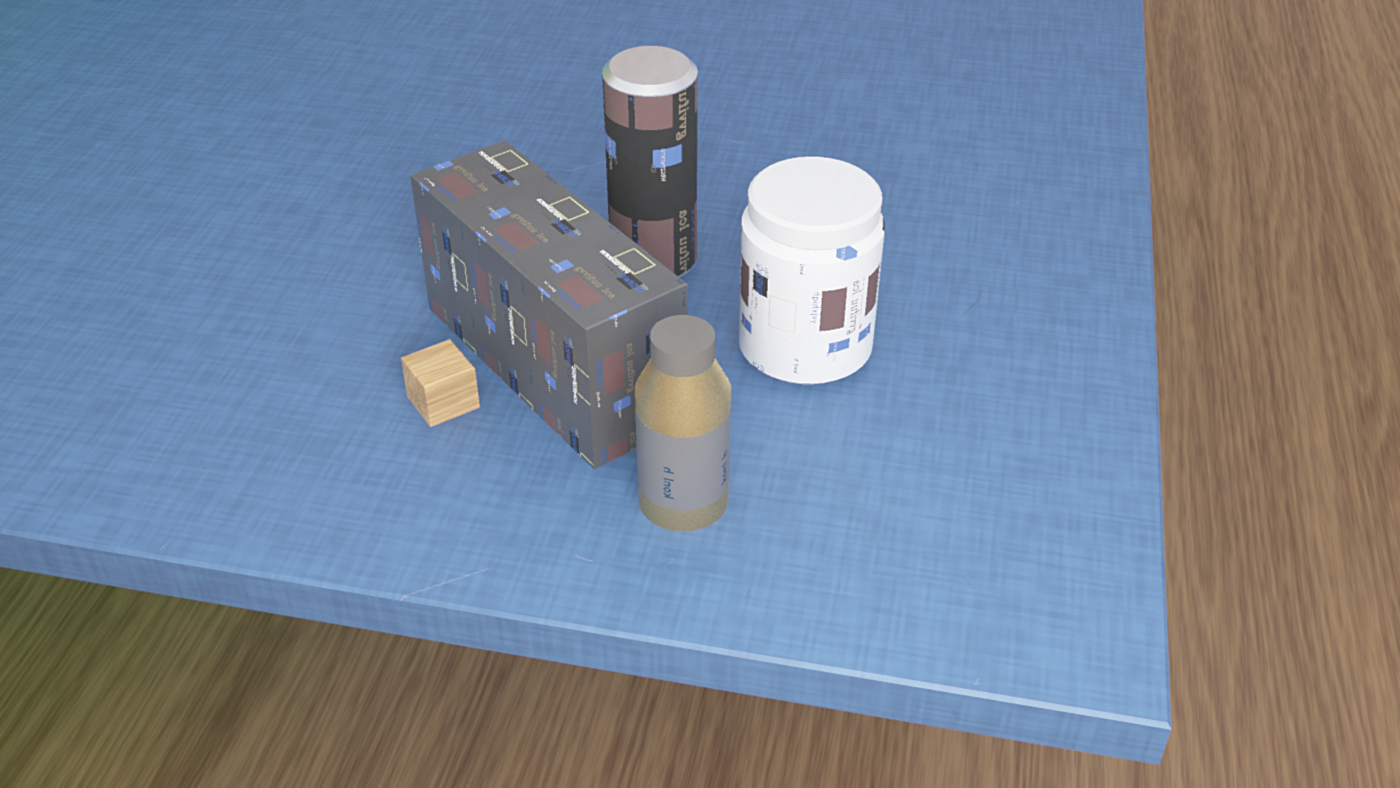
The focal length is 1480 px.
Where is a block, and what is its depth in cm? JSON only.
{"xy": [440, 382], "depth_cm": 77.8}
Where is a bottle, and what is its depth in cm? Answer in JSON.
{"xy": [683, 427], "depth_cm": 68.9}
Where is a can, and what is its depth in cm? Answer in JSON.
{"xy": [653, 151], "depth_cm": 82.6}
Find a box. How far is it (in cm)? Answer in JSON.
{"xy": [543, 292], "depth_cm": 72.9}
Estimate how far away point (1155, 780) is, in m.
1.407
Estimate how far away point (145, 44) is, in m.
1.117
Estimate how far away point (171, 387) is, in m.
0.816
